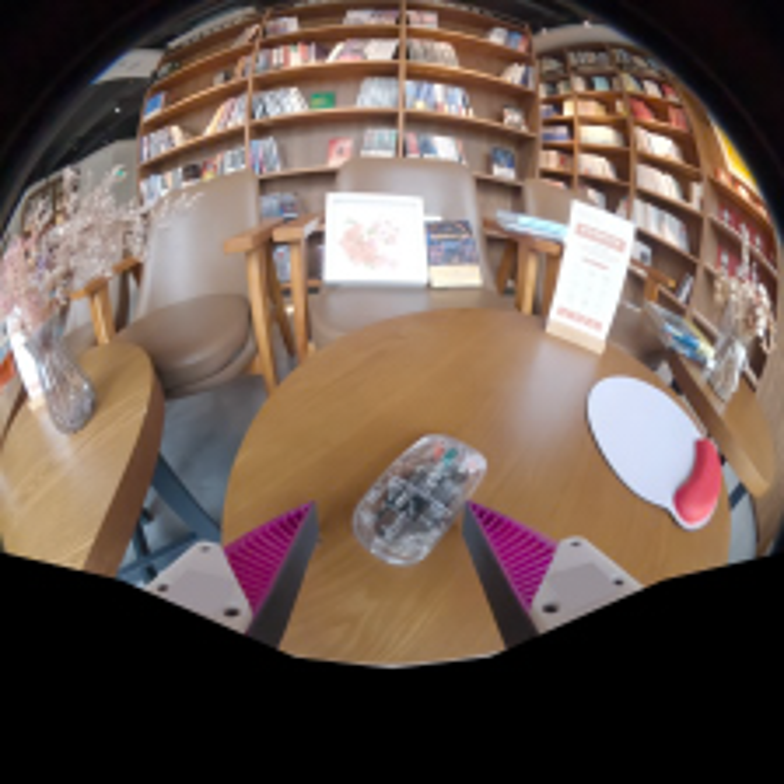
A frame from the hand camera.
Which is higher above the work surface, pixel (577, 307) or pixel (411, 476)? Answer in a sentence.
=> The one that's higher is pixel (577, 307).
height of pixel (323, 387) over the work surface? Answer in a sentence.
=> Relative to the work surface, the height of pixel (323, 387) is 0.0cm.
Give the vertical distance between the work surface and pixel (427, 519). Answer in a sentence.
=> Measured up from the work surface, pixel (427, 519) is at 1.8cm.
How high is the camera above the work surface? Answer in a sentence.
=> The camera is 20.4cm above the work surface.
